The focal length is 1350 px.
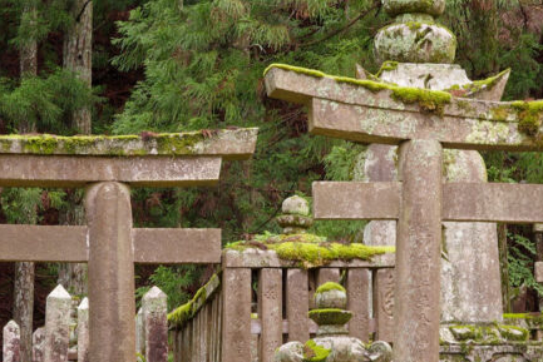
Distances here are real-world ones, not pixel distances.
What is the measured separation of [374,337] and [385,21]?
6.69 meters

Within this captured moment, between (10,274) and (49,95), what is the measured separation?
491 cm

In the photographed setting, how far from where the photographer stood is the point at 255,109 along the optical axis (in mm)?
17148

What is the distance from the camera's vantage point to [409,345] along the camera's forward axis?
844 cm

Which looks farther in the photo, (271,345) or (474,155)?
(474,155)

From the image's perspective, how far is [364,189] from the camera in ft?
28.3

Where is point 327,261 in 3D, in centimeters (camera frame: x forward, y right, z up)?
(1023, 43, -61)

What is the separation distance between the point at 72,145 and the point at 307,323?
2196mm

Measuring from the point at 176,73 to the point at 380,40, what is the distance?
16.9 feet

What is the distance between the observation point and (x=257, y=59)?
55.8 ft

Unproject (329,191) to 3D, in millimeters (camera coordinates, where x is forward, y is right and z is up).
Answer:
(8453, 362, -64)

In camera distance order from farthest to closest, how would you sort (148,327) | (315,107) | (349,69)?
1. (349,69)
2. (148,327)
3. (315,107)

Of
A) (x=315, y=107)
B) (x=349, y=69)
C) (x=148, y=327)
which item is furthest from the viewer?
(x=349, y=69)

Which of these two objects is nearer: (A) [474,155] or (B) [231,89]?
(A) [474,155]

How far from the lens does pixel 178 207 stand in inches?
702

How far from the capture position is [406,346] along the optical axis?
843 cm

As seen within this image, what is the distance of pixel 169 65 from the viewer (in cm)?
1700

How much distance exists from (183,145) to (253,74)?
710 centimetres

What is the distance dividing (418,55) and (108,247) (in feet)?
12.7

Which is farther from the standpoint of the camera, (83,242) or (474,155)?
(474,155)

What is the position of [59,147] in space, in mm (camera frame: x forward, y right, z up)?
(9527, -1489, 235)

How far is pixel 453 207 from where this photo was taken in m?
8.90

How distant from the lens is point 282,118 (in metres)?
17.6
